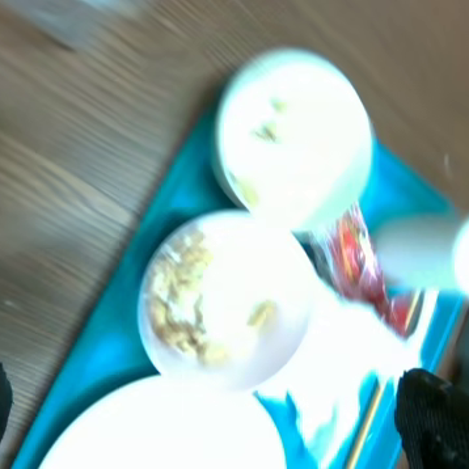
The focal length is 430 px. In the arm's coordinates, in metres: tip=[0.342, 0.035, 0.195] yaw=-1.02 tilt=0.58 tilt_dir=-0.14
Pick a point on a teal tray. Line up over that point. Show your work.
Teal tray: pixel (108, 362)
Where the gripper would land: (83, 277)
Offset right in the picture ≈ 0.016 m
Offset up in the picture ≈ -0.058 m
Picture right, in the arm's axes = (cos(yaw), sin(yaw)) = (cos(-1.02), sin(-1.02)) = (0.523, -0.852)
Picture up, in the arm's axes = (-sin(yaw), cos(yaw)) = (0.852, 0.523)
Move = offset right × picture right + offset up × picture up = 0.016 × (0.523, -0.852) + (-0.058) × (0.852, 0.523) = (-0.041, -0.044) m
Target = tip + move = (0.342, 0.035) + (-0.041, -0.044) = (0.301, -0.009) m
Length of the move = √((-0.041)² + (-0.044)²) = 0.060 m
Already lined up (within 0.02 m)? 0.060 ≥ 0.02, so no
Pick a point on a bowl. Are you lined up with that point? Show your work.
Bowl: pixel (295, 140)
Where the gripper would land: (83, 277)
Offset right in the picture ≈ 0.155 m
Offset up in the picture ≈ 0.102 m
Picture right, in the arm's axes = (cos(yaw), sin(yaw)) = (cos(-1.02), sin(-1.02)) = (0.523, -0.852)
Picture up, in the arm's axes = (-sin(yaw), cos(yaw)) = (0.852, 0.523)
Move = offset right × picture right + offset up × picture up = 0.155 × (0.523, -0.852) + 0.102 × (0.852, 0.523) = (0.168, -0.079) m
Target = tip + move = (0.342, 0.035) + (0.168, -0.079) = (0.510, -0.044) m
Length of the move = √(0.168² + (-0.079)²) = 0.186 m
Lined up (within 0.02 m)? 0.186 ≥ 0.02, so no
